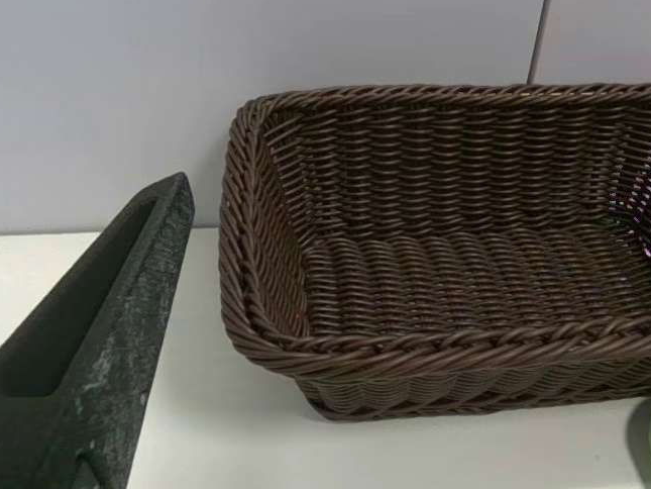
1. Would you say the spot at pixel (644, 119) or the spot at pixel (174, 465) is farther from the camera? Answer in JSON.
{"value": "spot at pixel (644, 119)"}
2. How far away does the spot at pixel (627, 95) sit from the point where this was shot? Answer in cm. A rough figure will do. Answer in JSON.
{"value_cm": 39}
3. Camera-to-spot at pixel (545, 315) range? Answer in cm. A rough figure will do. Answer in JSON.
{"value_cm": 39}
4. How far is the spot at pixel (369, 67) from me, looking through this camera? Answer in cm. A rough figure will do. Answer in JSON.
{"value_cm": 39}
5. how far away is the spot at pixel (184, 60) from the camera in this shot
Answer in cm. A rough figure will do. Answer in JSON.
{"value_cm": 39}
